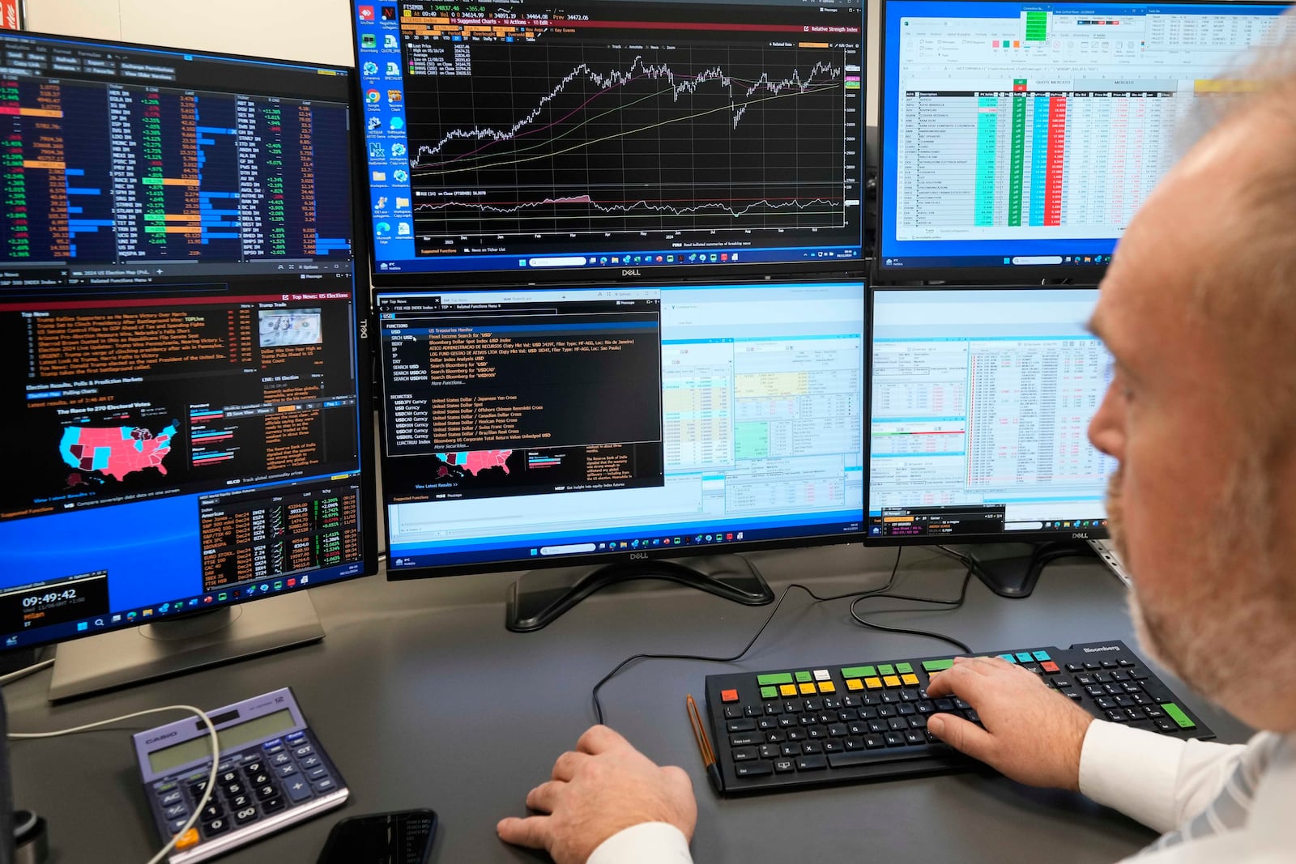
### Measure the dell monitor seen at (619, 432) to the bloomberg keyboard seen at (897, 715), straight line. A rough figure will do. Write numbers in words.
Forty-three centimetres

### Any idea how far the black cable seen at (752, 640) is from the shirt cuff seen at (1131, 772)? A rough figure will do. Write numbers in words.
Forty centimetres

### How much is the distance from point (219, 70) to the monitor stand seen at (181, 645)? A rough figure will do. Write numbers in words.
Fifty-seven centimetres

